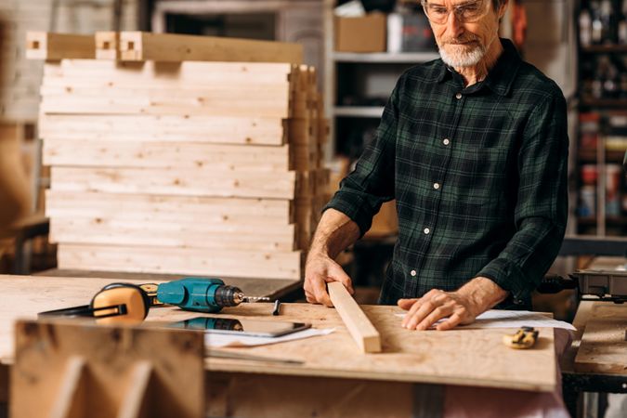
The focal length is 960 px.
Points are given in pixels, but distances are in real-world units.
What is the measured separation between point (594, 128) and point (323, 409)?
6830 mm

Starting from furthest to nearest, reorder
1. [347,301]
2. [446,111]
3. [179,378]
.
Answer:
[446,111] > [347,301] > [179,378]

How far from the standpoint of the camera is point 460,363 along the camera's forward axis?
6.70 feet

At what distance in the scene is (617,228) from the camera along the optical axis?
335 inches

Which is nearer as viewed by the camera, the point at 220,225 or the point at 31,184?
the point at 220,225

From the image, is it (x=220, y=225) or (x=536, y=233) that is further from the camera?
(x=220, y=225)

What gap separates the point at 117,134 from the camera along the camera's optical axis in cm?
399

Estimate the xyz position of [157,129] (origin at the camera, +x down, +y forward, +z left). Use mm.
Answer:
(-326, 3939, 641)

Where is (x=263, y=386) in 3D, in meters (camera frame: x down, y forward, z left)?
(0.39, 2.09, 0.11)

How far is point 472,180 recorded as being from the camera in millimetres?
2928

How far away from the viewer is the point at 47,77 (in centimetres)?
404

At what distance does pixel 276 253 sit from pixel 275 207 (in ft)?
0.61

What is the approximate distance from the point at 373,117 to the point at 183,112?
182 inches

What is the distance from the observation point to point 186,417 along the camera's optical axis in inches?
71.1

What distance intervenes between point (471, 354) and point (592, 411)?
255cm

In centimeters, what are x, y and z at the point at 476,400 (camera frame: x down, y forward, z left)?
(41, 204, -35)

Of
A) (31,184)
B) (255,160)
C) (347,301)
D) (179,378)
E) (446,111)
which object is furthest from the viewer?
(31,184)

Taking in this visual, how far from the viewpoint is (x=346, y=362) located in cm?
204

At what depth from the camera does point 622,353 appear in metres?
2.62

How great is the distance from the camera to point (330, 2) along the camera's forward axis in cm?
771

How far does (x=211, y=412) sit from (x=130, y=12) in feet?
22.5

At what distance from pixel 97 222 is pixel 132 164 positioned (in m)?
0.30

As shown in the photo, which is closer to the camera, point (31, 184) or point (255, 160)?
point (255, 160)
